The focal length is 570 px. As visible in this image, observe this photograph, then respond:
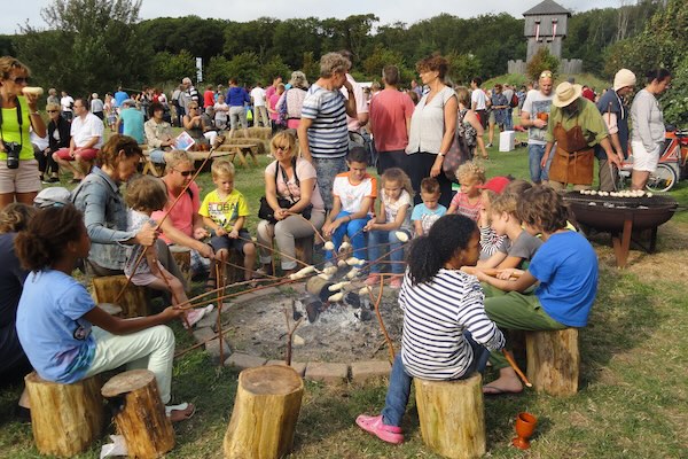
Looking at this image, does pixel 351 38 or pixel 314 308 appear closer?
pixel 314 308

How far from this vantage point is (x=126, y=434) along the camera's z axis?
2.76 metres

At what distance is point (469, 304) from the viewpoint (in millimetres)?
2643

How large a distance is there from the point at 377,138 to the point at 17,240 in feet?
13.5

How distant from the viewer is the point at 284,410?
2.68 meters

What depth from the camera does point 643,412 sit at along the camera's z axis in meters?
3.19

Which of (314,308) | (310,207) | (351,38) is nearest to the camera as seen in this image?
(314,308)

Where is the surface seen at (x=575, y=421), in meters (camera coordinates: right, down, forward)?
(1.27, 1.06, 3.11)

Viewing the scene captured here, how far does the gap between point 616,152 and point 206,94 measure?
15913mm

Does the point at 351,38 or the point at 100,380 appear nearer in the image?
the point at 100,380

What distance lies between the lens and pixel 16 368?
3.37m

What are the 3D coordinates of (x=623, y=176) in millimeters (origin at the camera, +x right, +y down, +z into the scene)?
(3978, -760, 8062)

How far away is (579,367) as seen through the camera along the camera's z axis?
3.51 m

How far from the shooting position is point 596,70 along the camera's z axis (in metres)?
57.1

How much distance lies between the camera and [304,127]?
541 centimetres

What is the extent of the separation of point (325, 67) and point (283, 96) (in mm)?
4058

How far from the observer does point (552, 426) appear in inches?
121

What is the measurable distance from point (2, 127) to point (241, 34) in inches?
2087

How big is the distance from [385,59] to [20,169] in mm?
39105

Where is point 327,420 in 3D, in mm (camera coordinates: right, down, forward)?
(-93, 1066, 3158)

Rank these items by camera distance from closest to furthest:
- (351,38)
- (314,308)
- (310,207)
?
(314,308), (310,207), (351,38)

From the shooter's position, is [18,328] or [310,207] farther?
[310,207]

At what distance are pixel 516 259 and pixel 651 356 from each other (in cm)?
119
